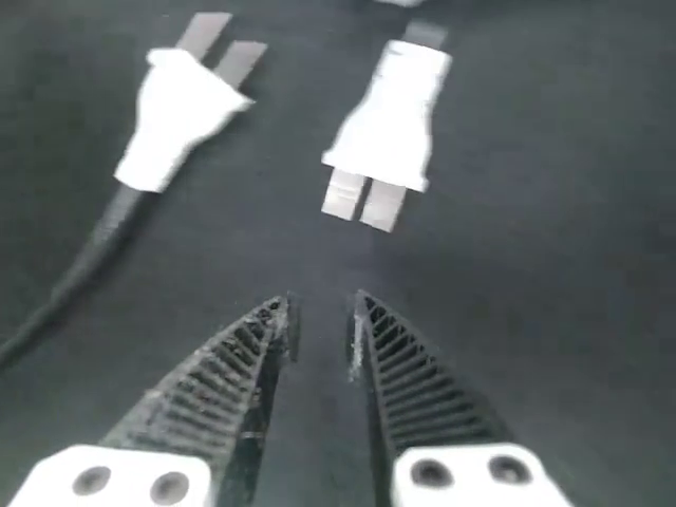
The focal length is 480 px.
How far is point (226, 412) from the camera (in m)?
0.089
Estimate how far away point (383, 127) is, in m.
0.136
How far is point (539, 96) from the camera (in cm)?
13.8
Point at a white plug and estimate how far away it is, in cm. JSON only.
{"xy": [186, 102], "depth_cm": 14.0}
